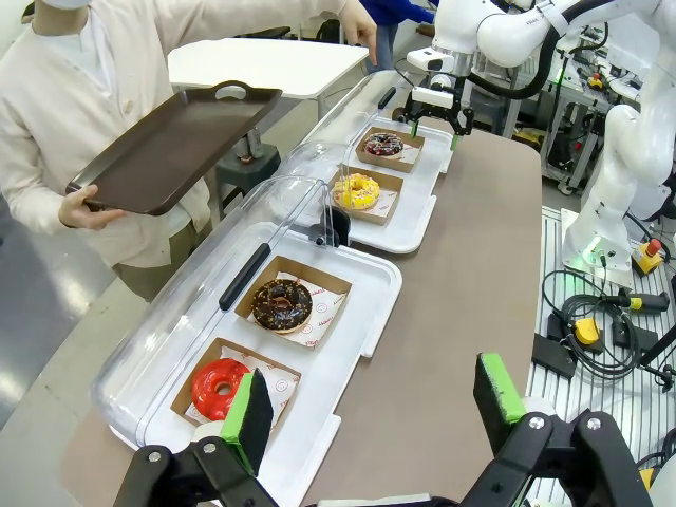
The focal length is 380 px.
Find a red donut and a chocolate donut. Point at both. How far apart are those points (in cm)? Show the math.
Red donut: at (219, 374), depth ≈ 49.1 cm
Chocolate donut: at (282, 303), depth ≈ 57.9 cm
Difference across the image ≈ 11.8 cm
Depth difference = 57.9 − 49.1 = 8.8 cm
Distance = √(difference across the image² + depth difference²) = √(11.8² + 8.8²) = 14.7 cm
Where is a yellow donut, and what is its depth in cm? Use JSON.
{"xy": [355, 192], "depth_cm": 75.0}
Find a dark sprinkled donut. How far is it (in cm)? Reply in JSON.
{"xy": [381, 143], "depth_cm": 86.7}
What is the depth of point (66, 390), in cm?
130.6
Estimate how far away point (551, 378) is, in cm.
66.5
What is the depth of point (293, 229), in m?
0.699
